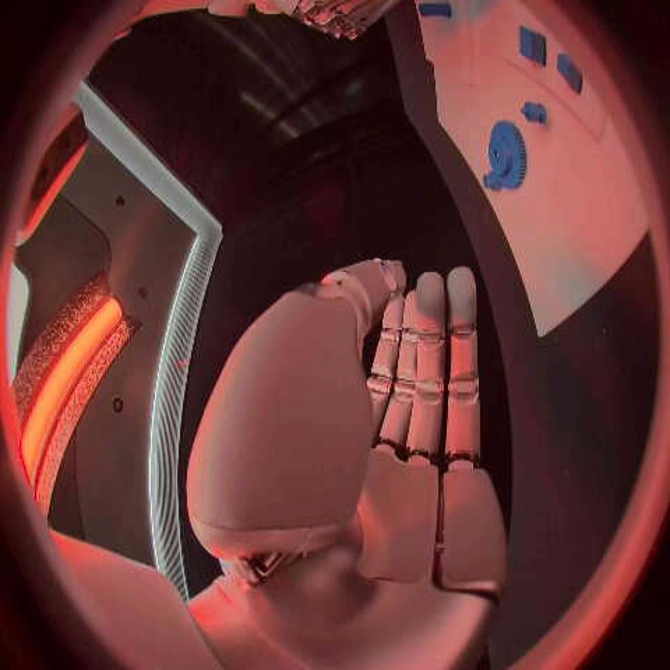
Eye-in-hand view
<question>Tell me how far into the scene the point at x=201, y=212 sits, measured from the camera. Reply in plain English.</question>
<answer>In this image, the depth of the point at x=201, y=212 is roughly 145 centimetres.</answer>
<question>Find how much deeper the point at x=207, y=219 is than the point at x=351, y=215 in this image. Reply in plain English.</question>
<answer>The camera's distance to the point at x=207, y=219 is greater than its distance to the point at x=351, y=215 by 62 centimetres.</answer>
<question>In this picture, how far from the camera is the point at x=271, y=183? Reply in plain English.</question>
<answer>The range from the camera to the point at x=271, y=183 is 131 centimetres.</answer>
<question>Taking depth into account, what's the distance between the point at x=320, y=193 and the point at x=184, y=265? Reply in plain English.</question>
<answer>Straight-line distance, the point at x=320, y=193 to the point at x=184, y=265: 131 centimetres.</answer>
<question>Of the point at x=358, y=136 and the point at x=184, y=265, which lies nearer to the camera? Reply in plain English.</question>
<answer>Between the point at x=358, y=136 and the point at x=184, y=265, the lens is nearest to the point at x=358, y=136.</answer>
<question>What depth does the camera see the point at x=320, y=193 at? Reply in plain English.</question>
<answer>The image puts the point at x=320, y=193 at a depth of 102 centimetres.</answer>
